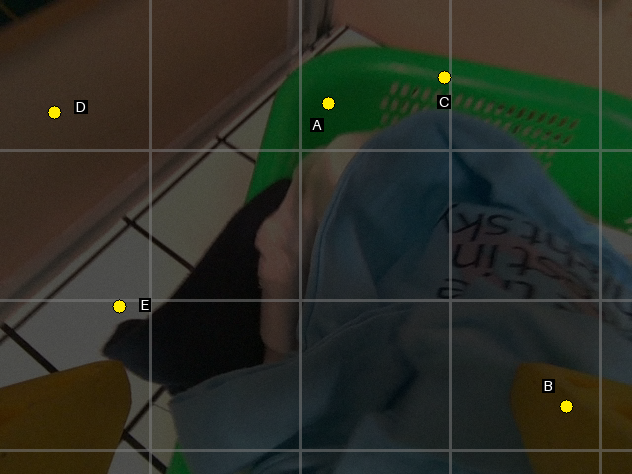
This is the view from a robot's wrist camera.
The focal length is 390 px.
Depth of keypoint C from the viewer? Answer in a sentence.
Keypoint C sits about 23.9 cm away.
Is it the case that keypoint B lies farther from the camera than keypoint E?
no
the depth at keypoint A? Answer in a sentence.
That's 24.9 cm.
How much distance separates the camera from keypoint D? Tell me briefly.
Depth: 24.9 cm.
